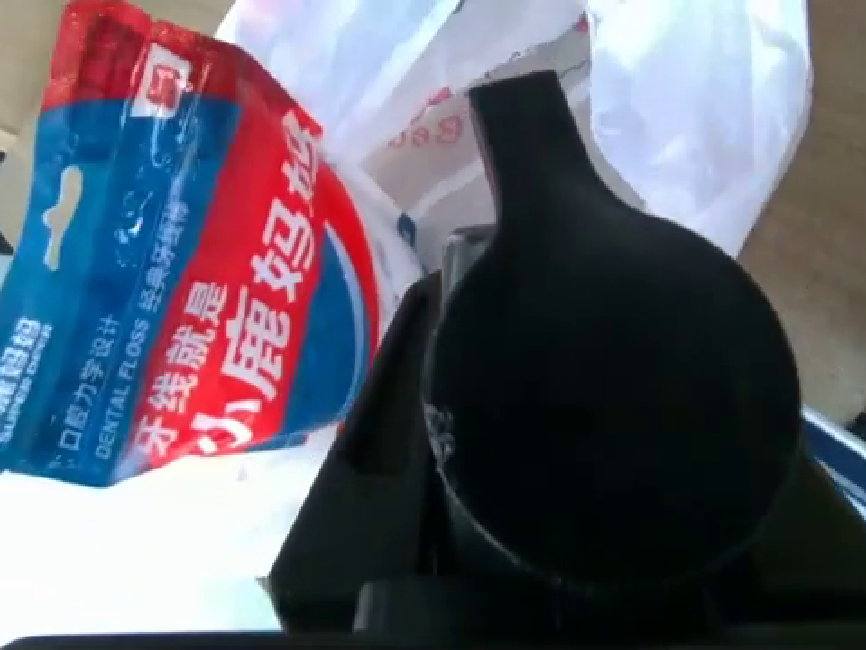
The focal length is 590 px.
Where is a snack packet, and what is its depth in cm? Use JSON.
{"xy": [213, 269], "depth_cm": 20.0}
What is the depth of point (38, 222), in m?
0.170
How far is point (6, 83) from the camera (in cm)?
49.7
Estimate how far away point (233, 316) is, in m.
0.207
